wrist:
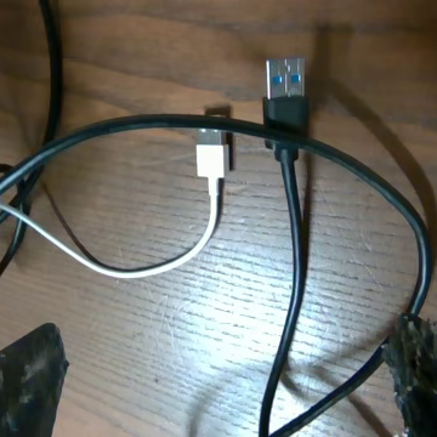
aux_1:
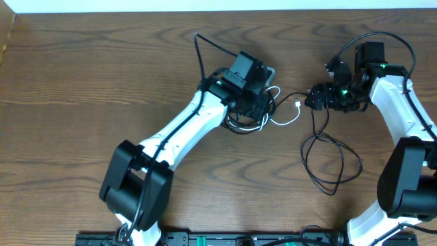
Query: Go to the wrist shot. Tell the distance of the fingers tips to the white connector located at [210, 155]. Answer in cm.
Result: roughly 9.4 centimeters
